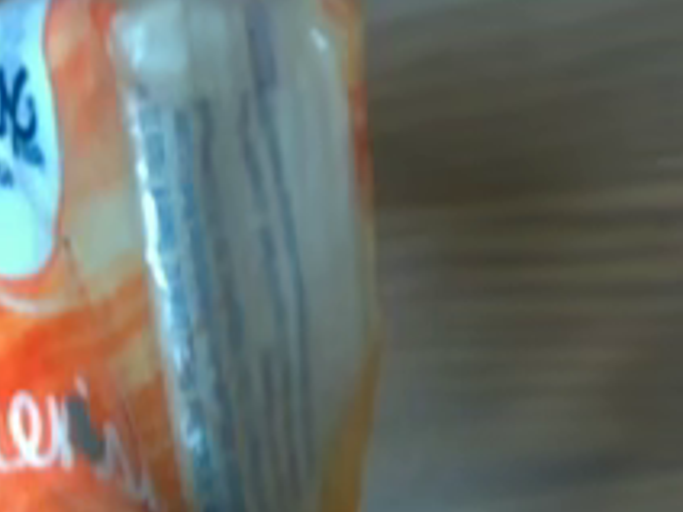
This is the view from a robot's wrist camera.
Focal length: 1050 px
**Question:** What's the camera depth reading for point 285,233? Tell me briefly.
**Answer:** Roughly 9.7 centimetres.

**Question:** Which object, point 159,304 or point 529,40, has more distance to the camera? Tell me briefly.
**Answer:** Point 529,40, by depth.

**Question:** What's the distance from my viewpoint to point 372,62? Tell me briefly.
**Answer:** Around 26.5 centimetres.

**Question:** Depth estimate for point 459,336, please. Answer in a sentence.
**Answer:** It's about 27.8 centimetres away.

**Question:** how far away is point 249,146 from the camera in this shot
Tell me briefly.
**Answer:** Maybe 9.2 centimetres.

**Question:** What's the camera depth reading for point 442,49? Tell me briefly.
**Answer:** Estimated at 26.2 centimetres.

